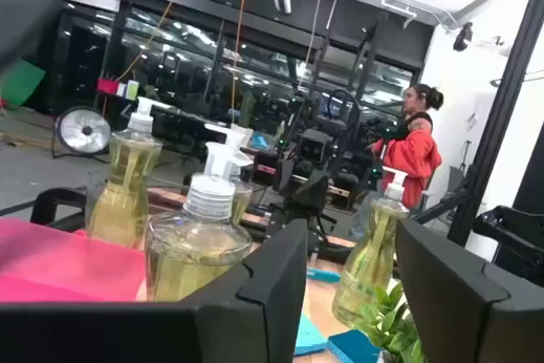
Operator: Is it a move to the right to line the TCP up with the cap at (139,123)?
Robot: No.
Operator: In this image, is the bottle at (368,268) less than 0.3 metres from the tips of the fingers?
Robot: No.
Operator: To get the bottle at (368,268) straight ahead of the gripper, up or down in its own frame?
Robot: Down.
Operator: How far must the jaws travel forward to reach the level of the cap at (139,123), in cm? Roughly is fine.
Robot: Around 34 centimetres.
